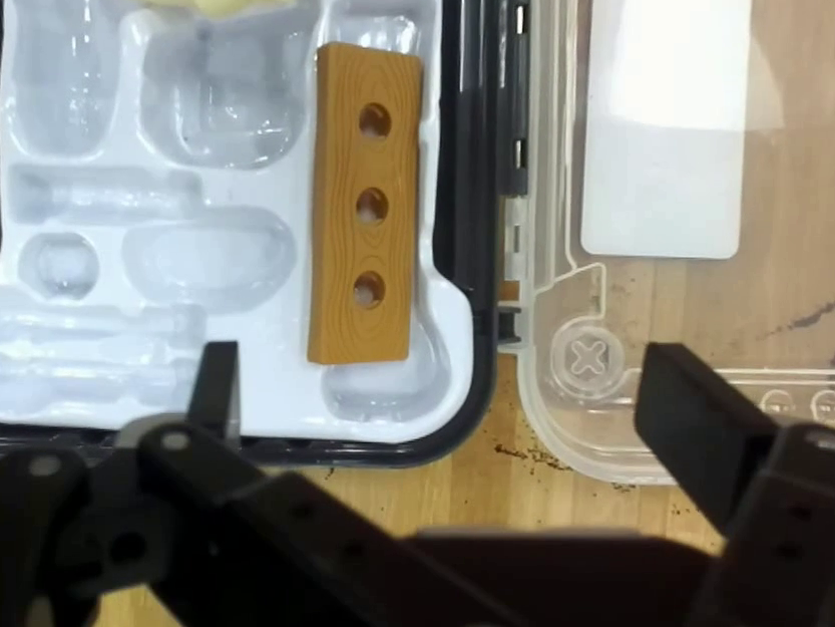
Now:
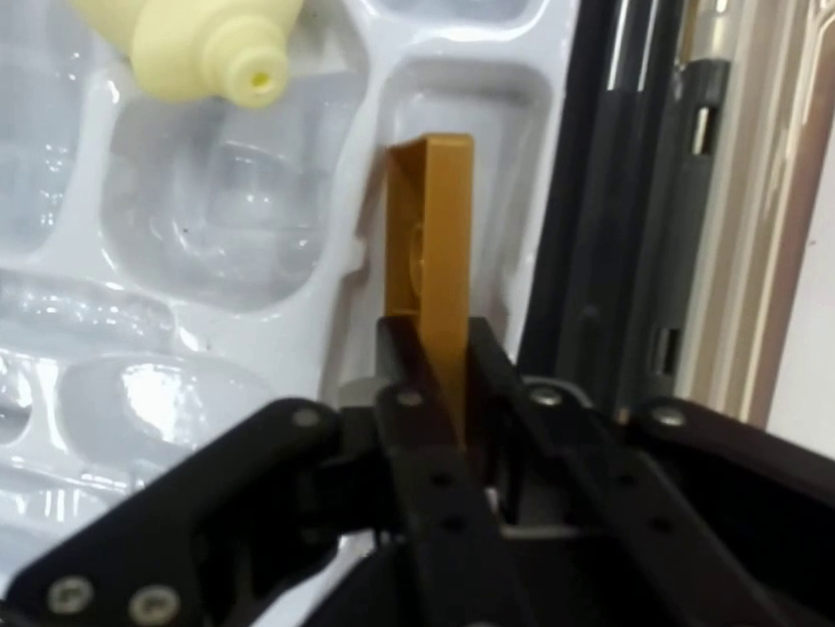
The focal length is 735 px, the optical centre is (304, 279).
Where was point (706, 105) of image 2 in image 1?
[521, 4]
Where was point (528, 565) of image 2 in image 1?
on the gripper
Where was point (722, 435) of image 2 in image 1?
on the gripper
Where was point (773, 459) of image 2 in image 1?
on the gripper
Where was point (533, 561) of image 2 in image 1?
on the gripper
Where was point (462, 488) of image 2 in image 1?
on the gripper
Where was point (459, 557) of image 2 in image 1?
on the gripper
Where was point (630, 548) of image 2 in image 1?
on the gripper
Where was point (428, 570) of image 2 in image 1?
on the gripper
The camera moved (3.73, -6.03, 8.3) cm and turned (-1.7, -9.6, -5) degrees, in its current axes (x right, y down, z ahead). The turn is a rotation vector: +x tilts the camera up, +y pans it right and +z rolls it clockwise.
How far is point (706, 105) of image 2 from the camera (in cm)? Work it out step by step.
Same point in image 1: (521, 4)
Lens distortion: small
Without the rotation = (521, 4) rotated by (1.7, 9.6, 5) degrees = (694, -14)
Shift in y = -14 - 105 = -119 px
Pixels from centre = -14 - 279 = -293 px
Depth = (focal length * move down - pixels from centre * move ahead) / shift = (735 * (-6.03) - (-293) * 8.3) / (-119) = (-4432.05 - (-2431.9)) / (-119) = -2000.15 / (-119) = 16.8 cm
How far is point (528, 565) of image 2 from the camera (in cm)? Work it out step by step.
Same point in image 1: it moves with the camera, so can't triangulate
Depth by eye: about 8.9 cm
